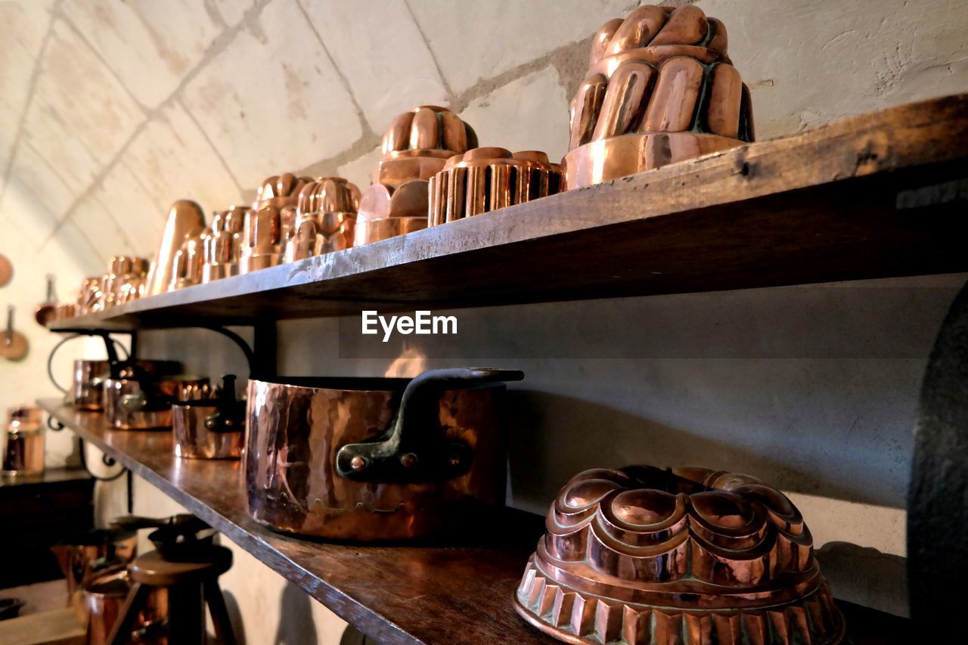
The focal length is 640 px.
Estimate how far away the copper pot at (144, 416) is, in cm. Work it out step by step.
Opposite edges: (102, 396), (209, 391)
Real size ≈ 25.8 cm
Apparent size = sqrt((209 - 102)^2 + (396 - 391)^2) = 107 px
Depth = focal length * real size / apparent size = 640 * 25.8 / 107 = 154.3 cm
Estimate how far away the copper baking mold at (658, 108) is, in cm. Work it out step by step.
Opposite edges: (570, 104), (751, 103)
Real size ≈ 11.4 cm
Apparent size = sqrt((751 - 570)^2 + (104 - 103)^2) = 181 px
Depth = focal length * real size / apparent size = 640 * 11.4 / 181 = 40.3 cm
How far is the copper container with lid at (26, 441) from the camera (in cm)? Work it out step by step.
Opposite edges: (26, 405), (23, 476)
Real size ≈ 32.1 cm
Apparent size = sqrt((26 - 23)^2 + (476 - 405)^2) = 71 px
Depth = focal length * real size / apparent size = 640 * 32.1 / 71 = 289.4 cm
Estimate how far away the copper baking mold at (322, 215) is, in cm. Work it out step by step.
Opposite edges: (321, 177), (321, 254)
Real size ≈ 9.2 cm
Apparent size = 254 - 177 = 77 px
Depth = focal length * real size / apparent size = 640 * 9.2 / 77 = 76.5 cm
